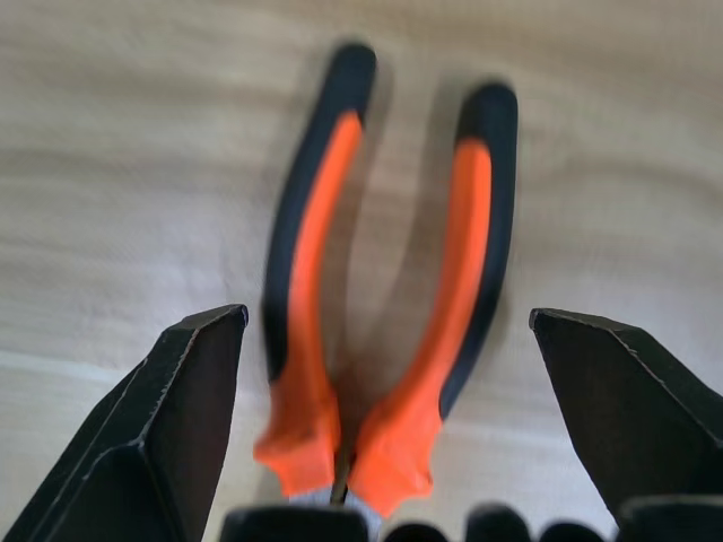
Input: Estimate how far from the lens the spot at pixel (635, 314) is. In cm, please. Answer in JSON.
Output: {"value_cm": 12.0}
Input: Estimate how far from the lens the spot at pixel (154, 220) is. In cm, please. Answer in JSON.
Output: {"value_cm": 11.5}
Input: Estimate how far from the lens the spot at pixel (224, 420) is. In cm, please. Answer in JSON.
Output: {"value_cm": 8.3}
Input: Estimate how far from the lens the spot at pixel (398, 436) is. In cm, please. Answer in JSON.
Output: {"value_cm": 9.7}
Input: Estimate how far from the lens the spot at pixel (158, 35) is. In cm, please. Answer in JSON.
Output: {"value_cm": 11.3}
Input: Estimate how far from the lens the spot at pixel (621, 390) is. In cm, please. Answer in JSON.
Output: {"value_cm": 7.4}
